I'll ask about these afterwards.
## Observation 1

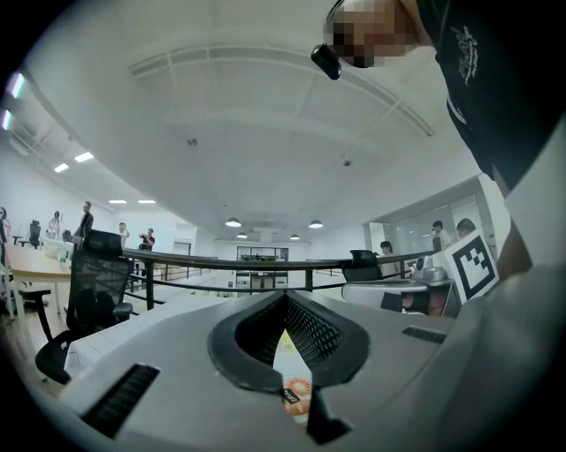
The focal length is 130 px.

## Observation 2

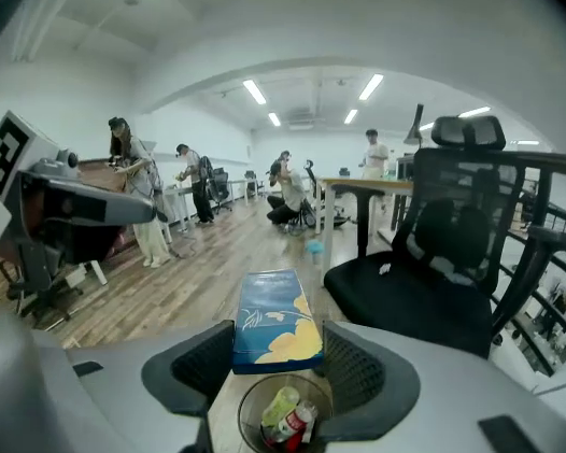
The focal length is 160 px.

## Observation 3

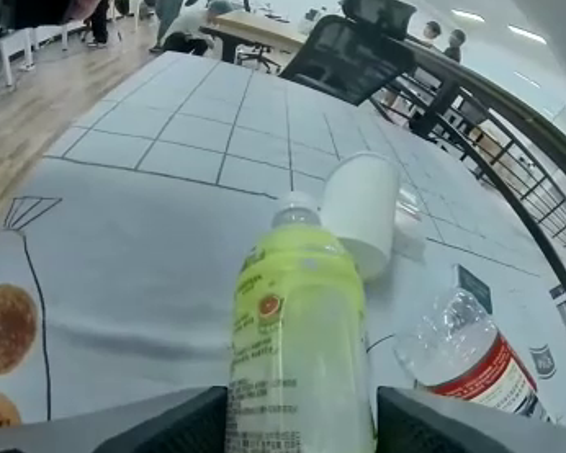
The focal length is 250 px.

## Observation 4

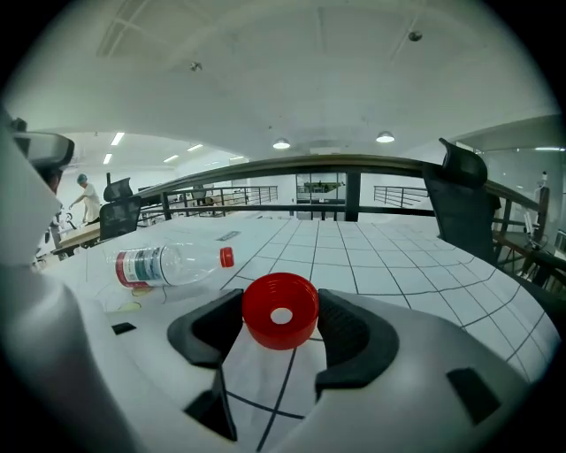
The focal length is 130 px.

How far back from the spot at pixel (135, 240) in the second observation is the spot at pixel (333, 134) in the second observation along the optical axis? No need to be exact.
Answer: Approx. 3.5 m.
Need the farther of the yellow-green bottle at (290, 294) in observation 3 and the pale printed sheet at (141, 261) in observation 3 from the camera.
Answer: The pale printed sheet.
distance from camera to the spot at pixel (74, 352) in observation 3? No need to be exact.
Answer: Approx. 0.1 m.
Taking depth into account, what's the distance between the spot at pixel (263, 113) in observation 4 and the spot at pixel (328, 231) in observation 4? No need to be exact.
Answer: Approx. 4.5 m.
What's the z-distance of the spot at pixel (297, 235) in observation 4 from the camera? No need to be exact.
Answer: Approx. 0.4 m.
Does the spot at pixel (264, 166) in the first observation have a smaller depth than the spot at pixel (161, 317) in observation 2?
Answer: No.
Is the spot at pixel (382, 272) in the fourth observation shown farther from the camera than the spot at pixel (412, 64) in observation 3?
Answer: No.
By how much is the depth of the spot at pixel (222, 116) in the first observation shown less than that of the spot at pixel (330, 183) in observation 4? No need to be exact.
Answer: 4.9 m.
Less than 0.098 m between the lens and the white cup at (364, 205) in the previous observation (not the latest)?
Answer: No.
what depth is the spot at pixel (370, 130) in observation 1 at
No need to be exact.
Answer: Approx. 2.2 m.
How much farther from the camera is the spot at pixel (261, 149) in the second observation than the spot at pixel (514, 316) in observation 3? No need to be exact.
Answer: 5.7 m.
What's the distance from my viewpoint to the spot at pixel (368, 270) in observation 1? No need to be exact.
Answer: Approx. 1.1 m.
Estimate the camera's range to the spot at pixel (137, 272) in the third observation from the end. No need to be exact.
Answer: Approx. 1.3 m.
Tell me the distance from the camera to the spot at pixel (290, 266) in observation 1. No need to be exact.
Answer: Approx. 1.1 m.
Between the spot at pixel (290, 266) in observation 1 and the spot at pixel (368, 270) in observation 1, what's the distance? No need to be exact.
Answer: Approx. 0.7 m.
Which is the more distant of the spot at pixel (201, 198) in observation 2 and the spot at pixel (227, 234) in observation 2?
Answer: The spot at pixel (201, 198) in observation 2.
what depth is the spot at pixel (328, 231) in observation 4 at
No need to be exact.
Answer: Approx. 0.4 m.
